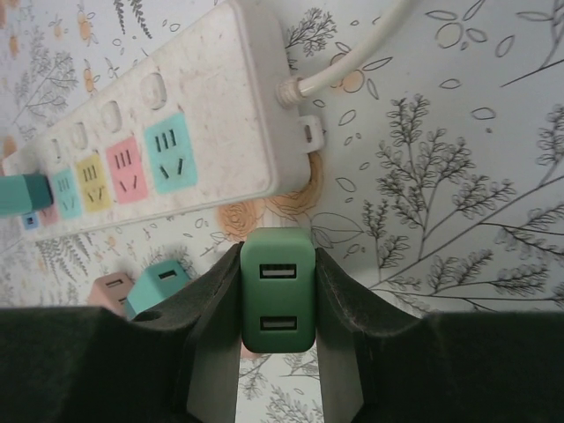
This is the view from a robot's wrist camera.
Prompt: For this image, determine the depth of the power strip at pixel (x=221, y=115). Tell me briefly.
Response: 14.3 centimeters or so.

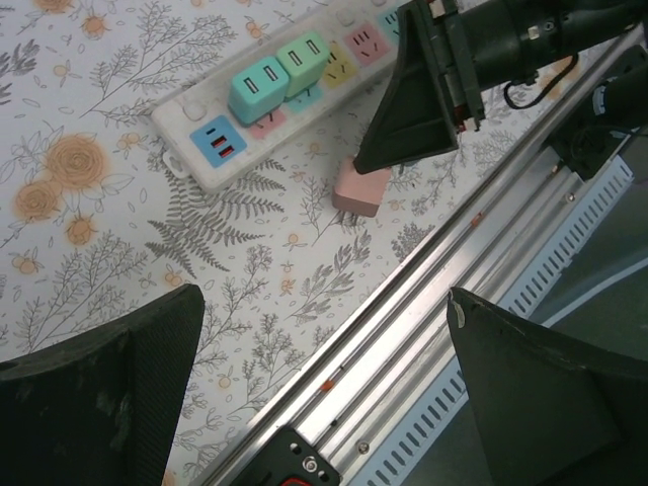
Prompt: For this image, determine the depth of the teal plug at pixel (x=258, y=86). Tell me briefly.
Response: 28.6 centimeters or so.

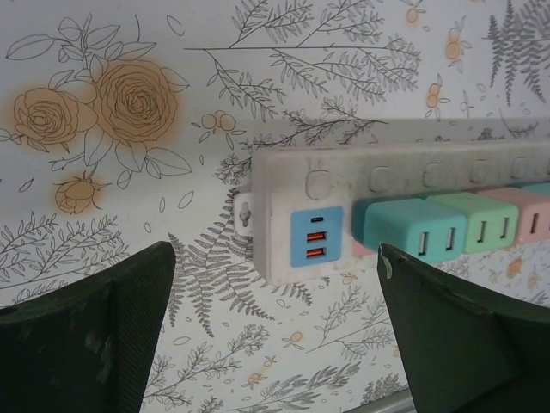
Prompt: For this image, determine the depth of the point at (x=145, y=130). Tell me briefly.
Response: 17.7 centimeters or so.

